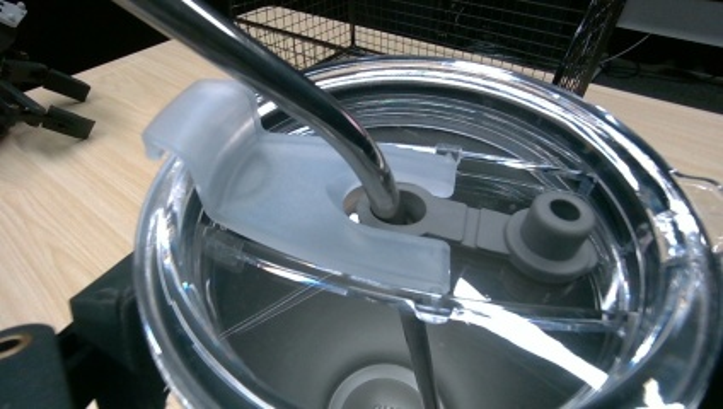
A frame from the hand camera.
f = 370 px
So how far away from us is the surface at (718, 142) in this picture?
A. 367 mm
B. 1103 mm
C. 637 mm
D. 1912 mm
A

Of the two, the surface at (173, 57) and the surface at (164, 101), which is closest to the camera?
A. the surface at (164, 101)
B. the surface at (173, 57)
A

Tell me the distance from the camera to the surface at (103, 254).
A. 288 mm
B. 147 mm
A

Of the surface at (156, 62) and the surface at (144, 171), which sits deeper in the scene?
A. the surface at (144, 171)
B. the surface at (156, 62)
B

